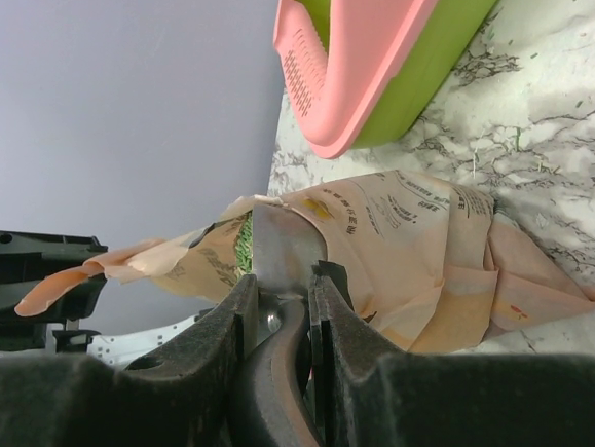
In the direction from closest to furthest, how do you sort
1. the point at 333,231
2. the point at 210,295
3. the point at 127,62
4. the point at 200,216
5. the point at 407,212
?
the point at 333,231
the point at 210,295
the point at 407,212
the point at 127,62
the point at 200,216

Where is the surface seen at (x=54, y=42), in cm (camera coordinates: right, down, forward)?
(-40.1, -29.9, 67.4)

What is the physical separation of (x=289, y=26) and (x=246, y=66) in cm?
30.0

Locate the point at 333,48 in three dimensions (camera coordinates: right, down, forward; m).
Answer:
(0.029, -0.140, 0.326)

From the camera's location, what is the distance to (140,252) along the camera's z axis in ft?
0.765

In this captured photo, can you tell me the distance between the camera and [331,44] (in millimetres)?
326

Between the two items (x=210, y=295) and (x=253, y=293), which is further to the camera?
(x=210, y=295)

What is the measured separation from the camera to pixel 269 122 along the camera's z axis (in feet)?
2.757

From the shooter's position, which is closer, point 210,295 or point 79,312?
point 210,295

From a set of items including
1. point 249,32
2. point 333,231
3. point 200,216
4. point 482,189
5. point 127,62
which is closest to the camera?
point 333,231

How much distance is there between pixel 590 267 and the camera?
0.244 m

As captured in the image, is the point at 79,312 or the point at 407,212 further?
the point at 79,312

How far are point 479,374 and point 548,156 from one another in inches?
11.61

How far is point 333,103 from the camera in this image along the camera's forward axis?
1.183ft

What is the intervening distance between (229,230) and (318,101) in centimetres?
25.8

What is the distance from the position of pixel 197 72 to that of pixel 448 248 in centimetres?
66.2

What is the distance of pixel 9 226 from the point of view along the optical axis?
2.439 feet

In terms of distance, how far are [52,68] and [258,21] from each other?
0.368 meters

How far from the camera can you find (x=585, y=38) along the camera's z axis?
0.841 ft

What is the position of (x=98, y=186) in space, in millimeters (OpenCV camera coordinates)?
(-379, -70, 772)

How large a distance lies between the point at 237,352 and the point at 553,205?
27.0 cm

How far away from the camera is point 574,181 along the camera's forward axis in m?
0.256

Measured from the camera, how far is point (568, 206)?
25.9 cm
